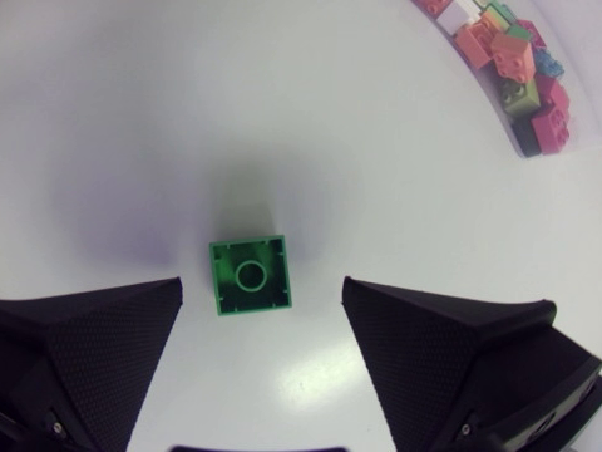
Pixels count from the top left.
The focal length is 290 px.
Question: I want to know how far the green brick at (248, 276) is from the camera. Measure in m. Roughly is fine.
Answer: Somewhere near 0.12 m.

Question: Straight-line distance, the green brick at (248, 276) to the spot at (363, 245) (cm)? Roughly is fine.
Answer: It's about 6 cm.

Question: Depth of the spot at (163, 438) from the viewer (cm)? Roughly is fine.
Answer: 12 cm, roughly.

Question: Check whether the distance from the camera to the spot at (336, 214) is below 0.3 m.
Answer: yep

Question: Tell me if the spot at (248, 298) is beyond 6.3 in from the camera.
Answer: nope

